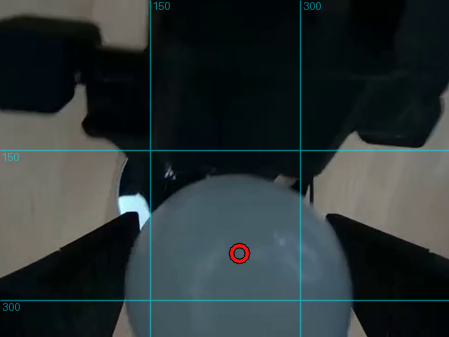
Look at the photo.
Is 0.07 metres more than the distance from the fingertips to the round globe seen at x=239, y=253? yep
